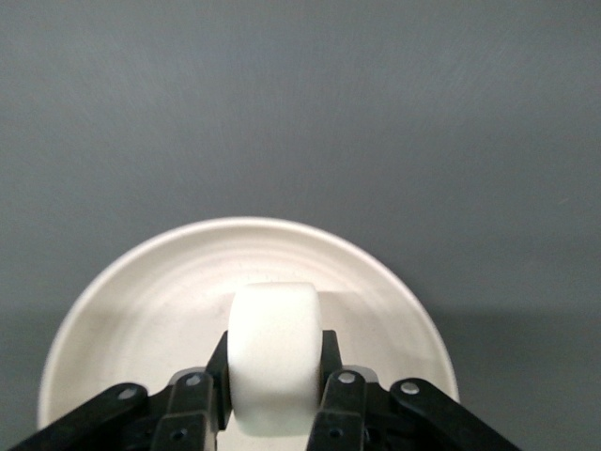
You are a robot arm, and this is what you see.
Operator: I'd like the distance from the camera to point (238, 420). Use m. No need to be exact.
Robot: 0.13 m
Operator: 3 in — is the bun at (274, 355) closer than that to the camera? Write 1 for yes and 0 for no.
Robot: 0
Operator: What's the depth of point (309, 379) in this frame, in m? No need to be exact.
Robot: 0.12 m
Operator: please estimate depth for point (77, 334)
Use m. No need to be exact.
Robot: 0.18 m
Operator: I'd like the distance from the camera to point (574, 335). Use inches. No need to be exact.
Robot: 8 in
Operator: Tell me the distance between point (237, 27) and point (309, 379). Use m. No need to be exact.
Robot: 0.17 m
